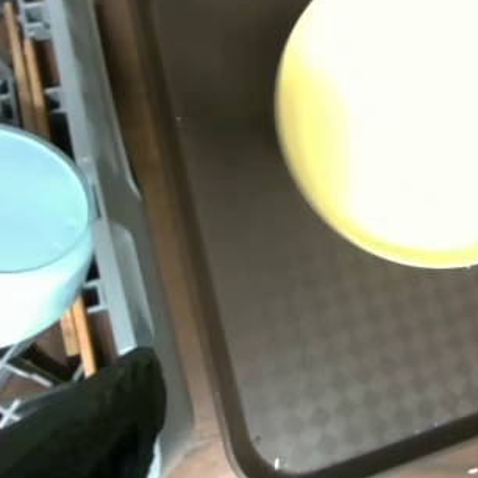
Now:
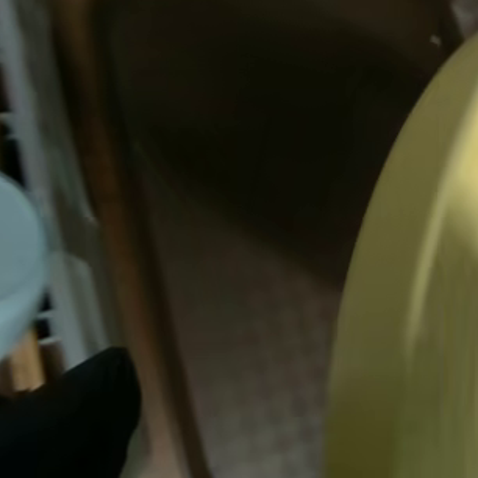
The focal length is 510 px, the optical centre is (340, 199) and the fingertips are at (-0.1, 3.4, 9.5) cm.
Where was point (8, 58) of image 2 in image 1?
[56, 33]
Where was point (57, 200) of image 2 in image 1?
[102, 169]
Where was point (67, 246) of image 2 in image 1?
[113, 214]
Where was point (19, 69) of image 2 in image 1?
[66, 43]
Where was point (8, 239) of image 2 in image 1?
[57, 207]
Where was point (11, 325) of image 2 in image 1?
[61, 291]
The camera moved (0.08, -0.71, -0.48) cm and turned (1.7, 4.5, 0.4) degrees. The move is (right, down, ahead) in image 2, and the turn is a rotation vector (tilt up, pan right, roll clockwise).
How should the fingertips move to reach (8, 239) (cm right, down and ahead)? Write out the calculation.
In image 1: (57, 207)
Lens distortion: small
Without the rotation = (57, 207) rotated by (-1.7, -4.5, -0.4) degrees = (2, 225)
Parallax in y = 225 − 239 = -14 px
Pixels from centre = 225 − 199 = 26 px
Depth = (focal length × move down − pixels from centre × move ahead) / parallax = (510 × (-0.71) − 26 × (-0.48)) / (-14) = (-362.1 − (-12.48)) / (-14) = -349.62 / (-14) = 25.0 cm
Right of the camera ≈ -16.5 cm
Down from the camera ≈ 2.0 cm
From the fingertips = (right, down, depth) − fingertips = (-16.5, 2.0, 25.0) − (-0.1, 3.4, 9.5) = (-16.4, -1.4, 15.5) cm
Between the fingers? no
